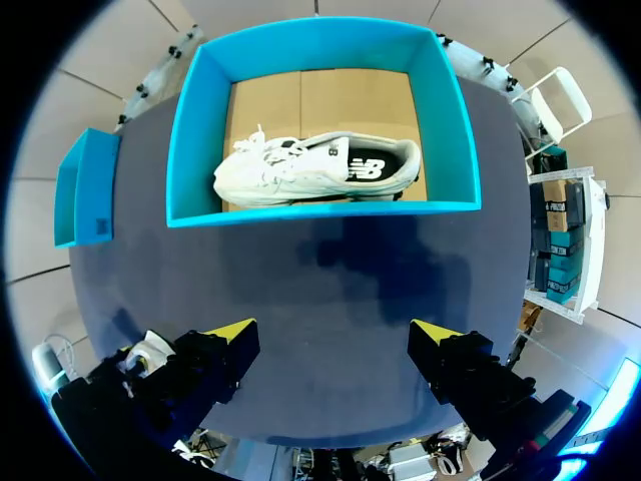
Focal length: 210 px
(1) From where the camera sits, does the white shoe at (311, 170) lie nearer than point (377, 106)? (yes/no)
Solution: Yes
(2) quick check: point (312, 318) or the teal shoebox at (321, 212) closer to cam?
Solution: teal shoebox at (321, 212)
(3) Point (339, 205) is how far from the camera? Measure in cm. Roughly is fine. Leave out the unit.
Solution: 20
